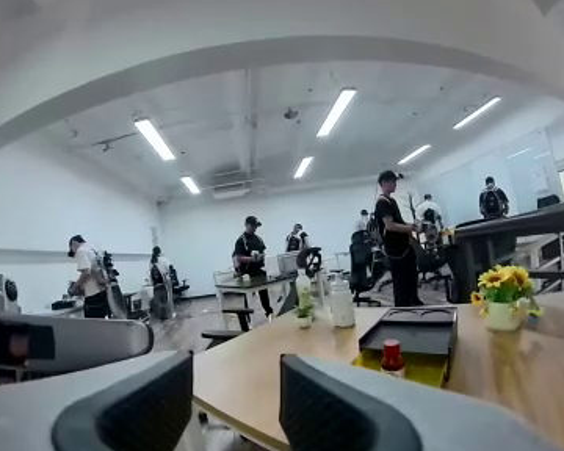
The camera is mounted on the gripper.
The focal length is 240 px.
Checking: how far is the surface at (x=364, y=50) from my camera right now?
Around 131.2 centimetres.
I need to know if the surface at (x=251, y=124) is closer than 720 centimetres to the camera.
Yes.
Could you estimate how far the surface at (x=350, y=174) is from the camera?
Around 619.0 centimetres.
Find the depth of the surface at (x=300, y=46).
Around 120.2 centimetres.
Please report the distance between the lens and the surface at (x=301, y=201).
Around 599.7 centimetres.
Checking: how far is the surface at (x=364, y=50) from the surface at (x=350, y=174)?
Around 503.9 centimetres.
